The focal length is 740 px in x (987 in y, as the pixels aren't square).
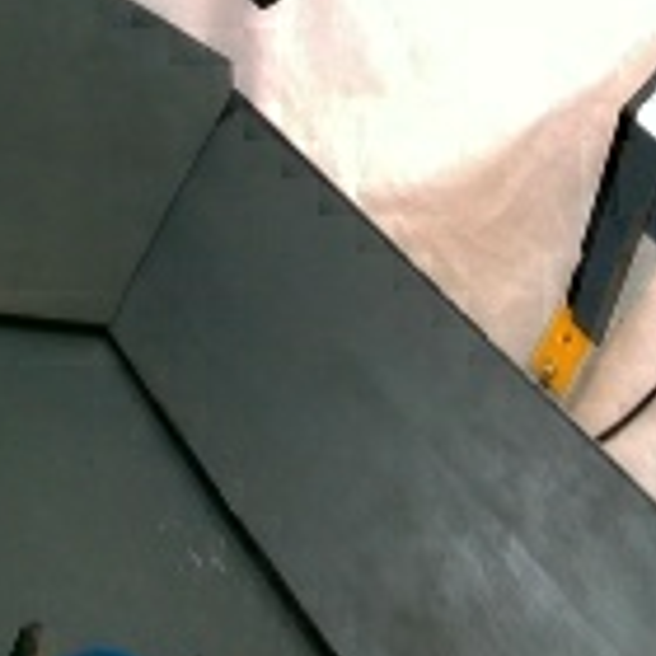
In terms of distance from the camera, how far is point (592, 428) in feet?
1.934

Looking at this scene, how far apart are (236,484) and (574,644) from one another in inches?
8.67

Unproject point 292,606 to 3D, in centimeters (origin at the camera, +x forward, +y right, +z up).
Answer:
(45.6, -2.0, -12.6)

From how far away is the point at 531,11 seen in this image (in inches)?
24.83

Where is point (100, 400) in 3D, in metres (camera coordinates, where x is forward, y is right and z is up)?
(0.503, -0.150, -0.036)

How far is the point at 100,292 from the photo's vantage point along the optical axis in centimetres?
55.6

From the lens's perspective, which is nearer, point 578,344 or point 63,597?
point 63,597

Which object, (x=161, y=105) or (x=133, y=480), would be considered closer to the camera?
(x=133, y=480)

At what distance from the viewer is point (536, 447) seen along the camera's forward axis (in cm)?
49.0

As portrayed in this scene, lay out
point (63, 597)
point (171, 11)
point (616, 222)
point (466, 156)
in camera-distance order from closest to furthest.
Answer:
1. point (616, 222)
2. point (63, 597)
3. point (466, 156)
4. point (171, 11)

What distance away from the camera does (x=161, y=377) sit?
21.08 inches

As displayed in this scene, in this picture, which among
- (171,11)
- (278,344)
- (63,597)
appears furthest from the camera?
(171,11)

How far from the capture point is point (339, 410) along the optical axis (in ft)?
1.678

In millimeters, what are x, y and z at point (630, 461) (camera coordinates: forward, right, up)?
(568, 238, -79)

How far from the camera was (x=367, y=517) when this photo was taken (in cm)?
47.2

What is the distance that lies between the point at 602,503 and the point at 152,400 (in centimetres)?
31.2

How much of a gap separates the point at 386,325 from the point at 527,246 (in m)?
0.149

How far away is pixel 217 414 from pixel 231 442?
2.0cm

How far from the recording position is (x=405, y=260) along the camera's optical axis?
22.66 inches

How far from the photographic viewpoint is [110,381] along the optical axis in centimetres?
52.5

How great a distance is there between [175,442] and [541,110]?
357 mm

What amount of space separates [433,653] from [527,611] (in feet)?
0.196

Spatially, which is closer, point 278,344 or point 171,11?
point 278,344
